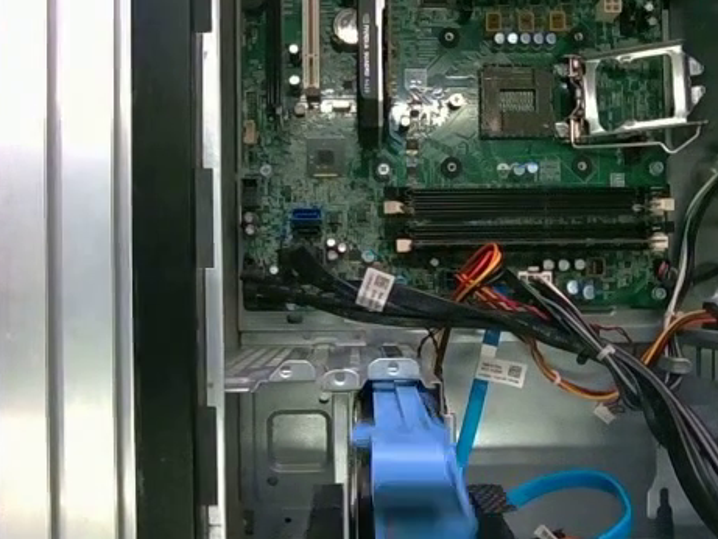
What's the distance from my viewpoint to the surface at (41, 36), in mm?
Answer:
~371 millimetres.
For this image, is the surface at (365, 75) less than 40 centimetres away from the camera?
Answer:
Yes.
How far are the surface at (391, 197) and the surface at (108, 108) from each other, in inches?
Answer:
~7.1 inches.
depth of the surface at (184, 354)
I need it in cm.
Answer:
~19.3 centimetres.
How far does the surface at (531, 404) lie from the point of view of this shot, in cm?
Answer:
~36.6 centimetres.
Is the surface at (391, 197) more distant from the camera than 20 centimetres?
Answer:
Yes.
